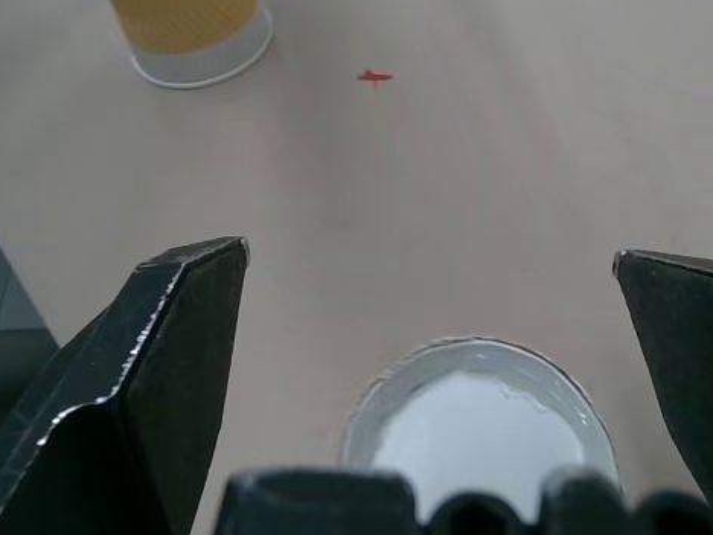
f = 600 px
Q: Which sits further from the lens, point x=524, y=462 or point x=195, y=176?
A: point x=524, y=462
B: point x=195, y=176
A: B
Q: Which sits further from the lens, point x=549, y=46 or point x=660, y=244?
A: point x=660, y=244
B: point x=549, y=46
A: B
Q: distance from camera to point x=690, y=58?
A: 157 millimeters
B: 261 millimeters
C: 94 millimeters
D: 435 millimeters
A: B
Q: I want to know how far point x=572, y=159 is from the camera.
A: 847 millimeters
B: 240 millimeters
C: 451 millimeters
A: B
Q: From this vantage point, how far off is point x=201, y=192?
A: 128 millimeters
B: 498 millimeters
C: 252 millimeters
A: C
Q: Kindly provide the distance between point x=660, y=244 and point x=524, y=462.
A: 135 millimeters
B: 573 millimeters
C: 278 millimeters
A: A
